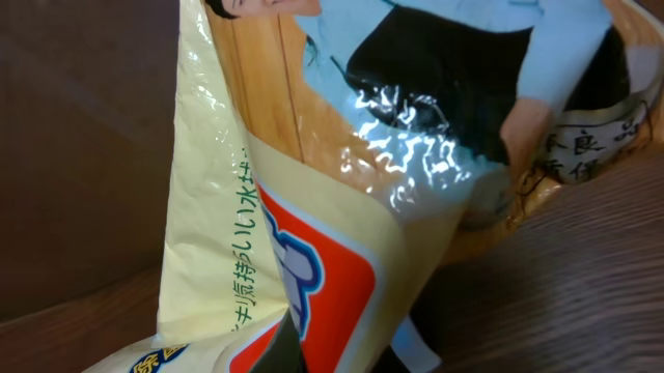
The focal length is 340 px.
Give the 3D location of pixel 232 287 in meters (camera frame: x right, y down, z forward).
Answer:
(-0.036, 0.038, 0.126)

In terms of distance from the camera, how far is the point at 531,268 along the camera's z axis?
0.683 ft

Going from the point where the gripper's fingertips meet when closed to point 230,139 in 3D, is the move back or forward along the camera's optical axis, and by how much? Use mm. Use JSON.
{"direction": "forward", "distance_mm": 19}

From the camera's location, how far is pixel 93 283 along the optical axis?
15.15 inches

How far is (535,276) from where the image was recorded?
0.20 metres

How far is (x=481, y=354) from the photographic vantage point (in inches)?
7.87

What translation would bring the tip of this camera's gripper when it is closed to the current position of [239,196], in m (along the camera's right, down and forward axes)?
(-0.031, -0.031, 0.023)

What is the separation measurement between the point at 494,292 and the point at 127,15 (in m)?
0.26

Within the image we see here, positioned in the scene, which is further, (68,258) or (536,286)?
(68,258)

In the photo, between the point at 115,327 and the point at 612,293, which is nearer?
the point at 612,293

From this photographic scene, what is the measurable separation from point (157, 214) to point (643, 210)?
357mm

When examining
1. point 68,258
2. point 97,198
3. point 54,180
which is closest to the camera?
point 54,180

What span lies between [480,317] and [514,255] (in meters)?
0.04

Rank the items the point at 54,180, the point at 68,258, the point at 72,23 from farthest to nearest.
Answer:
the point at 68,258, the point at 54,180, the point at 72,23

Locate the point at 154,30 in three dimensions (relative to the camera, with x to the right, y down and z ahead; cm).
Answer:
(-9.0, -7.9, 17.1)

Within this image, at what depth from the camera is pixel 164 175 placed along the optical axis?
266 mm

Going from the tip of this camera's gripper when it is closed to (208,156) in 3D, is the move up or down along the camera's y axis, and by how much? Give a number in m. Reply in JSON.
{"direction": "up", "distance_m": 0.045}

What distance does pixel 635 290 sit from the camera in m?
0.18

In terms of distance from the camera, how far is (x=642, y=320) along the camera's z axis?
17.6 cm

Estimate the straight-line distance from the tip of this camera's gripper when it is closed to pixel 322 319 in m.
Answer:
0.04

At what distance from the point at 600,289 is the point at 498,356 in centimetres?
6.9

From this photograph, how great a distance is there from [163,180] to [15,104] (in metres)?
0.10

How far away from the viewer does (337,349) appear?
0.06m

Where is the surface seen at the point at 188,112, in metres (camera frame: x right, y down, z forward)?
(-0.048, -0.025, 0.114)

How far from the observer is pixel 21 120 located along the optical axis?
0.20 m

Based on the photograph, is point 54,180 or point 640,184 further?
point 54,180
